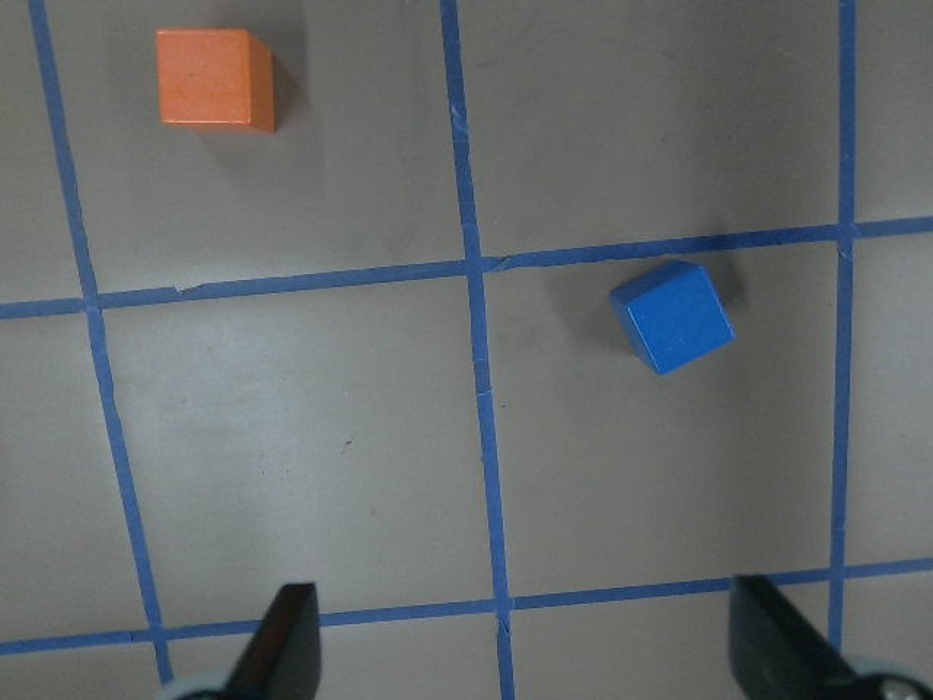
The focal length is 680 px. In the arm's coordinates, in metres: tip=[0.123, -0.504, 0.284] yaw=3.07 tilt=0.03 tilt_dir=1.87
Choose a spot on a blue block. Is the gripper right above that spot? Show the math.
Blue block: pixel (668, 309)
Where the gripper would land: (484, 378)
Gap right in the picture ~ 0.104 m
Gap up in the picture ~ 0.048 m
Picture right, in the arm's axes = (cos(yaw), sin(yaw)) = (cos(3.07), sin(3.07)) = (-0.997, 0.072)
Picture up, in the arm's axes = (-sin(yaw), cos(yaw)) = (-0.072, -0.997)
Move = gap right * picture right + gap up * picture up = 0.104 * (-0.997, 0.072) + 0.048 * (-0.072, -0.997) = (-0.107, -0.040) m
Target = tip + move = (0.123, -0.504) + (-0.107, -0.040) = (0.016, -0.544) m
Distance to move = sqrt((-0.107)**2 + (-0.040)**2) = 0.114 m
Lined up (within 0.02 m)? 0.114 >= 0.02, so no
